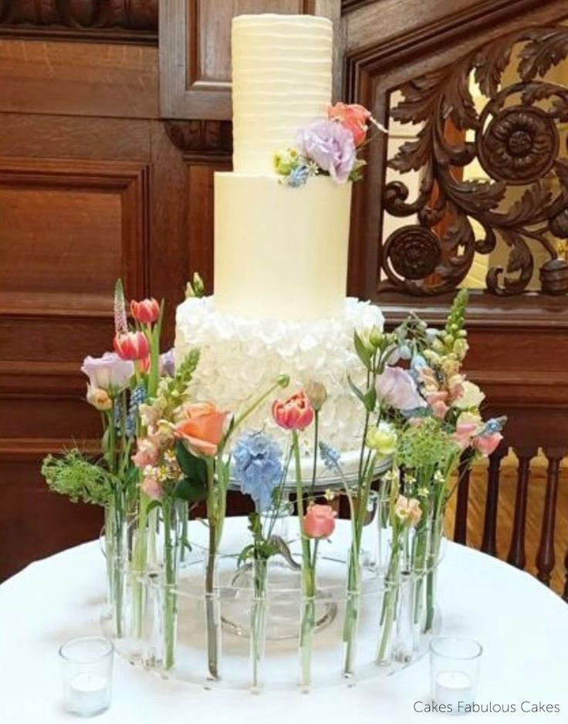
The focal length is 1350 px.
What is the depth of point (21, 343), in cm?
208.3
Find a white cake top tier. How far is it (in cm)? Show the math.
Pixel: (276, 82)
Edge pixels: (251, 172), (296, 16)
Span in the image = √((296 - 251)² + (172 - 16)²) = 162 px
Actual span ≈ 18.4 cm
Depth = focal length × actual span / span in the image = 1350 × 18.4 / 162 = 153.3 cm
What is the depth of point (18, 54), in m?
1.995
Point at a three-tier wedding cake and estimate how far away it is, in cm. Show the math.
Pixel: (277, 243)
Edge pixels: (274, 15), (280, 434)
Span in the image = √((280 - 274)² + (434 - 15)²) = 419 px
Actual span ≈ 47.8 cm
Depth = focal length × actual span / span in the image = 1350 × 47.8 / 419 = 154.0 cm
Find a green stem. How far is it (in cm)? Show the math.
Pixel: (211, 573)
Edge pixels: (210, 458), (213, 678)
Span in the image = √((213 - 210)² + (678 - 458)²) = 220 px
Actual span ≈ 22.7 cm
Depth = focal length × actual span / span in the image = 1350 × 22.7 / 220 = 139.3 cm
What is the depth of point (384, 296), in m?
2.095
